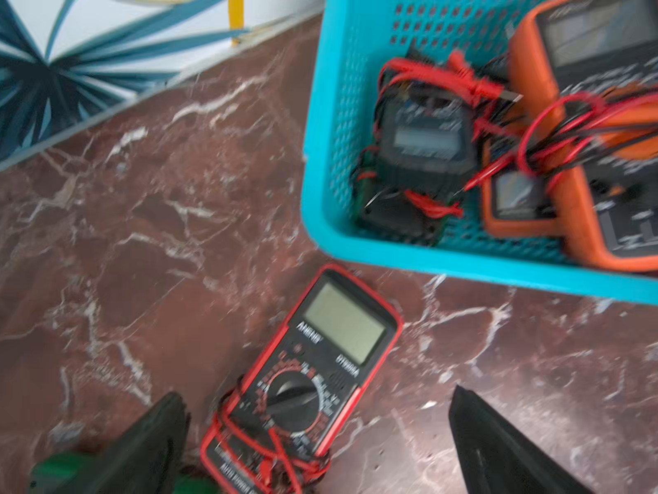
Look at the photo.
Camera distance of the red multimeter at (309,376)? The red multimeter at (309,376) sits 22.9 cm from the camera.
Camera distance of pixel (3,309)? Pixel (3,309) sits 28.4 cm from the camera.
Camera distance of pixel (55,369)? Pixel (55,369) sits 27.1 cm from the camera.
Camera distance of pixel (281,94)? Pixel (281,94) sits 31.3 cm from the camera.
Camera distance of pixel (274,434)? Pixel (274,434) sits 20.6 cm from the camera.
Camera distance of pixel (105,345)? Pixel (105,345) sits 27.3 cm from the camera.
